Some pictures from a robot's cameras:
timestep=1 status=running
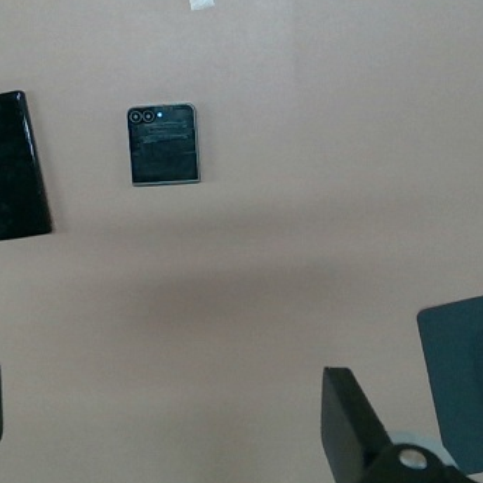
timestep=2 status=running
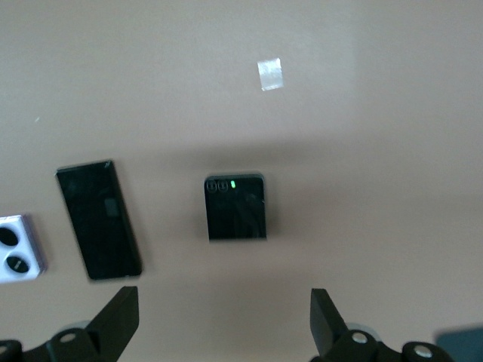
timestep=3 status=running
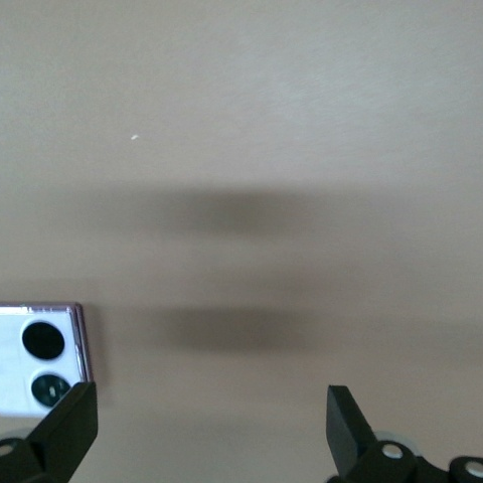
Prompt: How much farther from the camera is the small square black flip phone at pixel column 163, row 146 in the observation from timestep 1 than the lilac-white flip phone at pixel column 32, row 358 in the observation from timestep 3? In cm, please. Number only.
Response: 29.9

